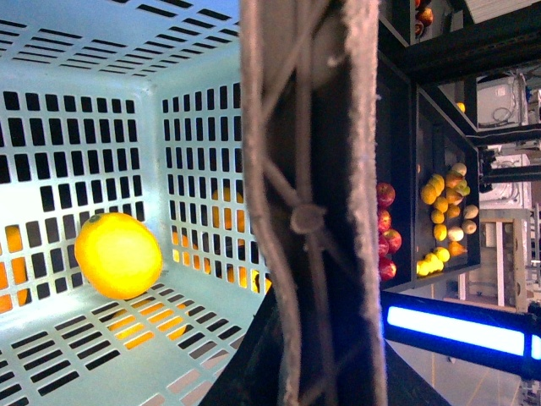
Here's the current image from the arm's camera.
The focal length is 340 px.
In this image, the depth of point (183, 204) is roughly 0.34m.
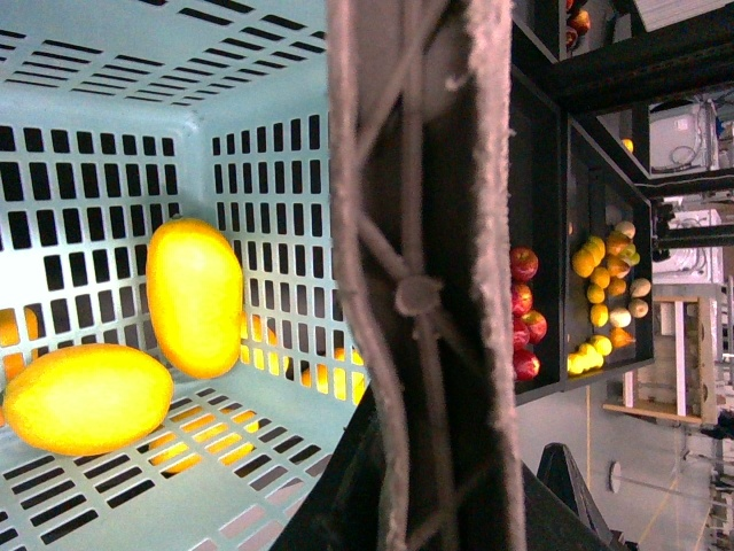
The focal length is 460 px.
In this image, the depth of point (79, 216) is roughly 0.28m.
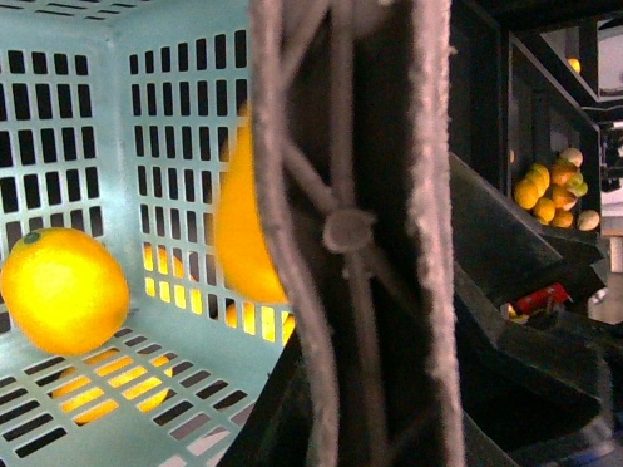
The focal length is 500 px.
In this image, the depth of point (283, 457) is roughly 0.07m.
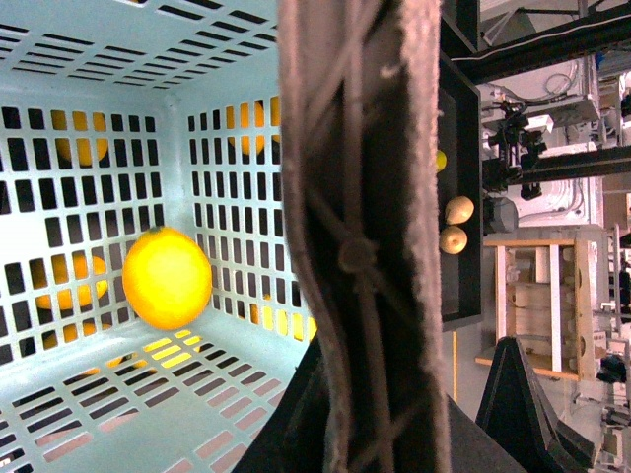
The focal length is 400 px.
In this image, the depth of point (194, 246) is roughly 0.33m.
